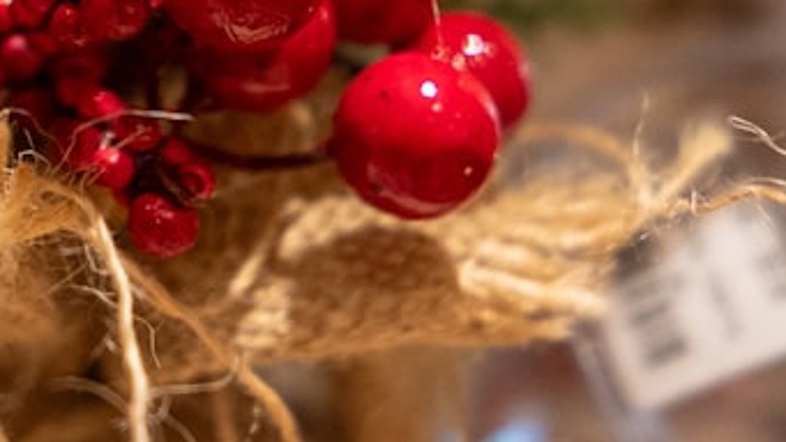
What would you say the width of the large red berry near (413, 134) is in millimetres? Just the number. 17
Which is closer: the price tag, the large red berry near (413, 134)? large red berry
